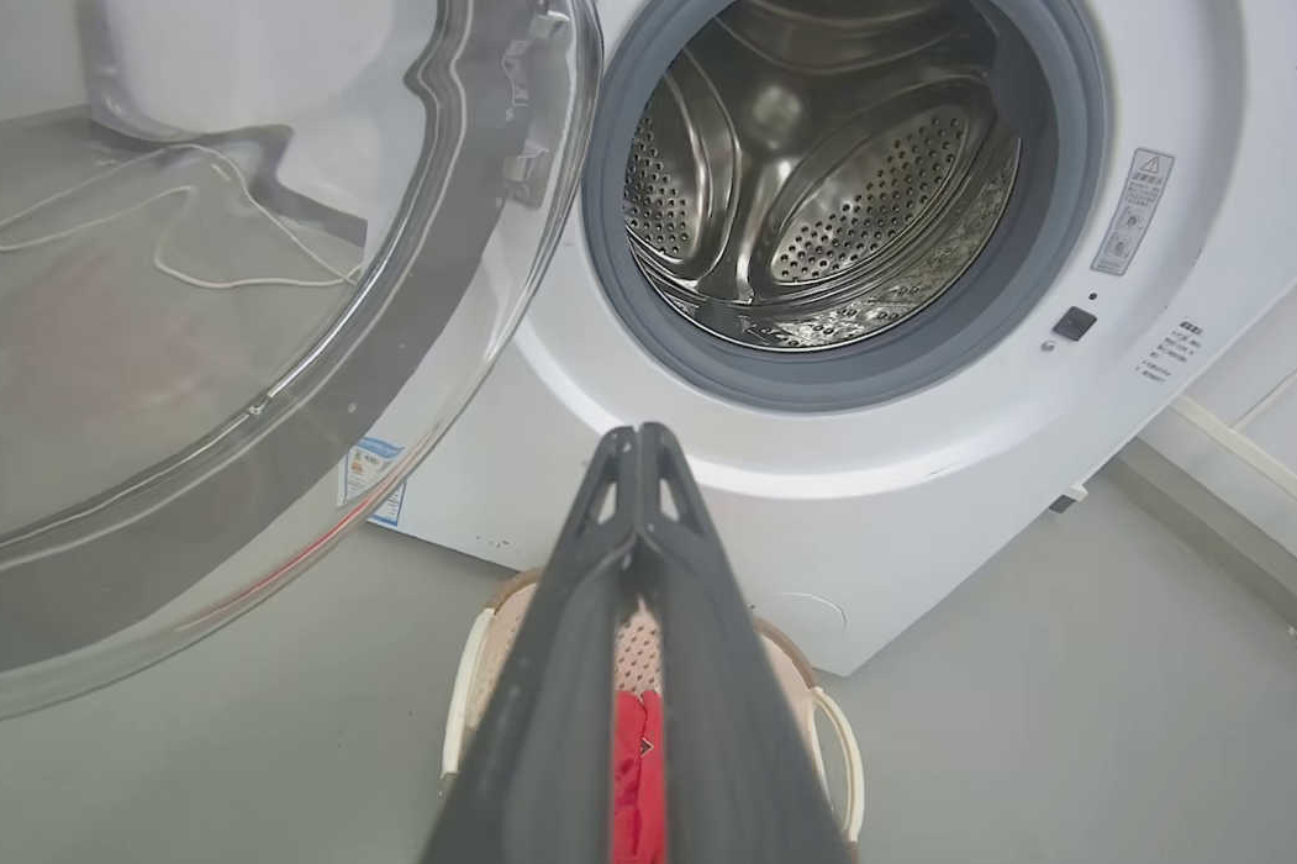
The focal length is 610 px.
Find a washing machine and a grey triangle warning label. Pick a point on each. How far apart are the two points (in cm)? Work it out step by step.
Washing machine: at (1068, 130), depth ≈ 36.7 cm
Grey triangle warning label: at (1150, 163), depth ≈ 37.4 cm
Offset across the image ≈ 6.3 cm
Depth offset = 37.4 − 36.7 = 0.7 cm
Total distance = √(offset across the image² + depth offset²) = √(6.3² + 0.7²) = 6.3 cm
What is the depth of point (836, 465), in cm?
53.5
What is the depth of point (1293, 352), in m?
1.28
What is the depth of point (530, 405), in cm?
50.8
